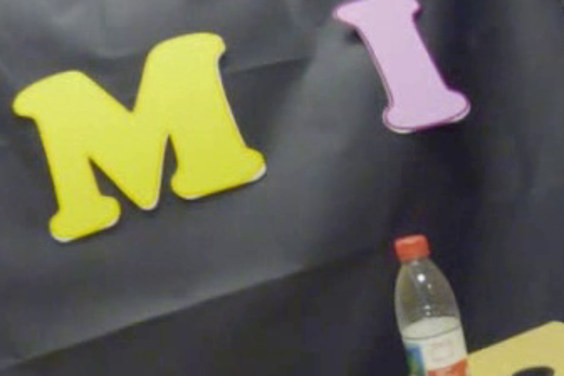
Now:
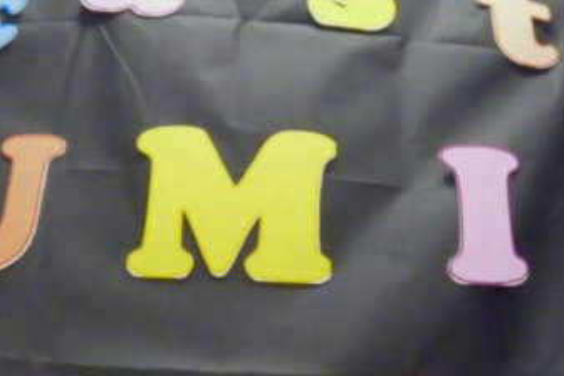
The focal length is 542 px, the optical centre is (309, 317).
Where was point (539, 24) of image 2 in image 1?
out of view
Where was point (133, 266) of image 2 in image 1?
[59, 231]
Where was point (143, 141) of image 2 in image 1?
[20, 105]
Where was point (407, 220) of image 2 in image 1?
[324, 87]
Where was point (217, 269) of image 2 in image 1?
[146, 202]
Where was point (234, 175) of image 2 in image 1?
[126, 102]
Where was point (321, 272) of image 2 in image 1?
[254, 167]
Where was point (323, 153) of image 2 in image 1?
[211, 50]
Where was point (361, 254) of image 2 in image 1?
[289, 134]
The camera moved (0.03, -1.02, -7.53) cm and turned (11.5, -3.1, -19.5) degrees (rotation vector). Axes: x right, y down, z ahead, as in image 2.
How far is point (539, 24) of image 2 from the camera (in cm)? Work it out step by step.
Same point in image 1: out of view, so can't triangulate
Depth by eye ≈ 101.9 cm
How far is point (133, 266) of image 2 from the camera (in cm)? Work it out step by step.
Same point in image 1: (59, 231)
Lens distortion: too large to triangulate
Depth by eye ≈ 88.4 cm
